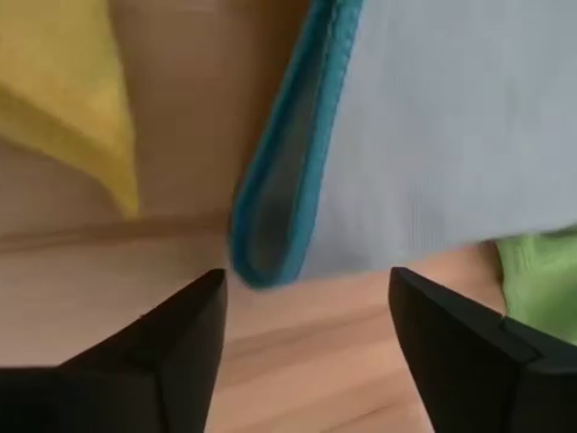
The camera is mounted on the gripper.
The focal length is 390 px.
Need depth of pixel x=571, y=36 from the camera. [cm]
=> 13.9
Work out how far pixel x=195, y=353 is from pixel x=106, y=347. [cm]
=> 1.9
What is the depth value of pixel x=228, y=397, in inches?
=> 5.4
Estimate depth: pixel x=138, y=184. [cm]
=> 8.9
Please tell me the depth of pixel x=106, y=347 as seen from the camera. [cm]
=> 6.2
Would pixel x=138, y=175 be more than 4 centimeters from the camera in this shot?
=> Yes
